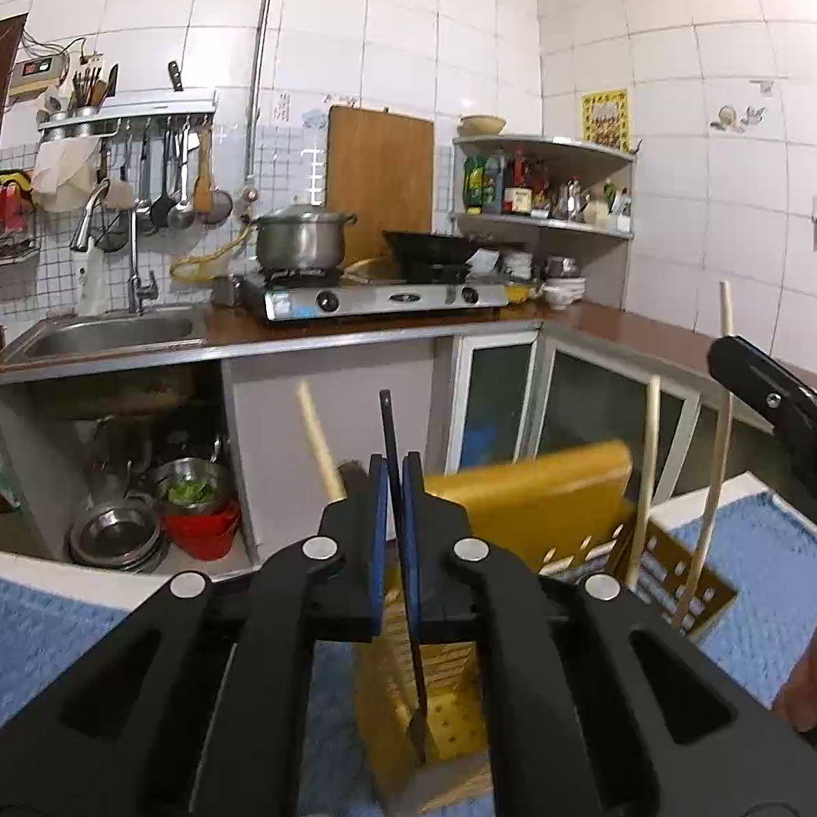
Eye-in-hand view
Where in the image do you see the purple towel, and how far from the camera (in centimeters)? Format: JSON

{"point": null, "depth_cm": null}

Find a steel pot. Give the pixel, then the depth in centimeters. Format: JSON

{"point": [300, 239], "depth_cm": 101.7}

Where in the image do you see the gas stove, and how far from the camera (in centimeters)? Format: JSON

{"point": [380, 297], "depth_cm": 103.5}

